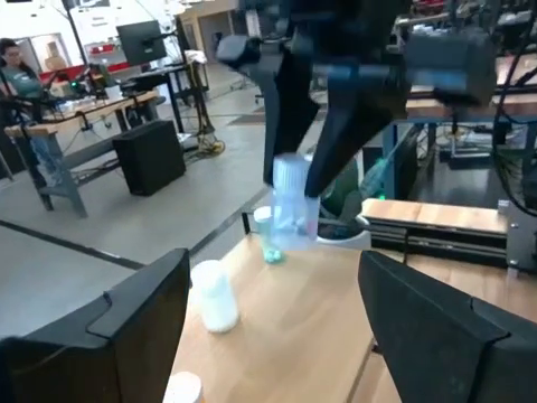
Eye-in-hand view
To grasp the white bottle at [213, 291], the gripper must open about 1.2 inches.
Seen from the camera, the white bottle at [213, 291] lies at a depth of 12.5 inches.
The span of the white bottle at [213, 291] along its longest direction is 2.6 inches.
